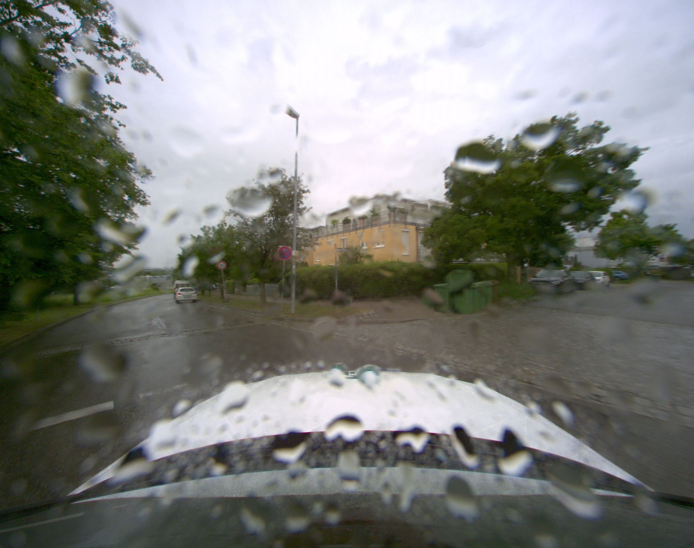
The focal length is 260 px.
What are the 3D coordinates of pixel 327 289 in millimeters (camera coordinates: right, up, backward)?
(-1654, -1112, -17442)

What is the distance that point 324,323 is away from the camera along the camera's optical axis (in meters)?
8.41

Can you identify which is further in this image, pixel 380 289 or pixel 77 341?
pixel 380 289

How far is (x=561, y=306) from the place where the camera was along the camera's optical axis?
10.8m

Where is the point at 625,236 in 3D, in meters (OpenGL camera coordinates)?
(32.12, 4.14, -30.51)

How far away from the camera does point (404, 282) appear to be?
1525 cm

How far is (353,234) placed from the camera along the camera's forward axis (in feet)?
84.6

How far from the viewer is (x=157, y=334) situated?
300 inches

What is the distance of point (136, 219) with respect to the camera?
1329 centimetres

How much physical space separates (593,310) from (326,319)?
33.9 feet

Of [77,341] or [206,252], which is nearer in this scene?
[77,341]

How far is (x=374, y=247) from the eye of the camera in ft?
76.3

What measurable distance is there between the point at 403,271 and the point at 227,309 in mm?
10321

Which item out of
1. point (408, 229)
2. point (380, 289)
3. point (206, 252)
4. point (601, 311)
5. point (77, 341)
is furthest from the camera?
point (408, 229)

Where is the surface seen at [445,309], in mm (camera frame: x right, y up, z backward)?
(3572, -1378, -9874)

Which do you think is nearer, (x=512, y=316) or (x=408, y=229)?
(x=512, y=316)

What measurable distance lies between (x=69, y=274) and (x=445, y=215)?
16.5m

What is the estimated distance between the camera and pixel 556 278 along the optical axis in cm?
1619

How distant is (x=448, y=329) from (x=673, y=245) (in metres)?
38.3

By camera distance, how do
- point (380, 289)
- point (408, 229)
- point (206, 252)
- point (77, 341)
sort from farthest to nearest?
point (408, 229), point (206, 252), point (380, 289), point (77, 341)

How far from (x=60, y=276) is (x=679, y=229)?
5524cm

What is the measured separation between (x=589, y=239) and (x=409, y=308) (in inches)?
2441

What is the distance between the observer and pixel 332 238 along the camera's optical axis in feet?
96.0
